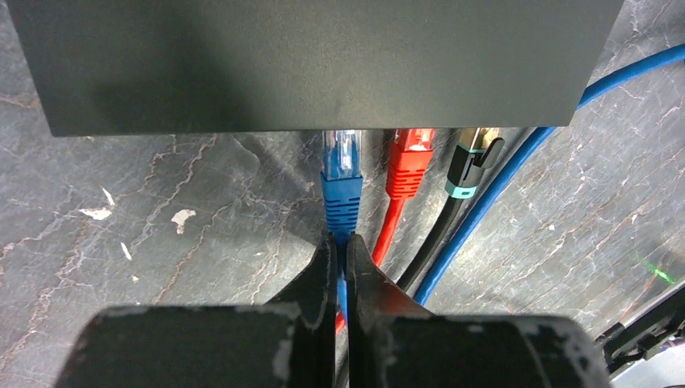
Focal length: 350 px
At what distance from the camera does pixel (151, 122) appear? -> The scene depth at pixel (151, 122) is 8.5cm.
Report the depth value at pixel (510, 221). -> From the viewpoint of this photo, pixel (510, 221) is 19.1cm away.
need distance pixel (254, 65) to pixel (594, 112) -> The vector from pixel (254, 65) to pixel (594, 112) has a length of 16.7cm.
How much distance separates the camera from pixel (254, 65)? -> In camera coordinates, pixel (254, 65) has a depth of 8.5cm.
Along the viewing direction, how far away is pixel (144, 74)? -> The distance between the lens and pixel (144, 74) is 7.9cm.
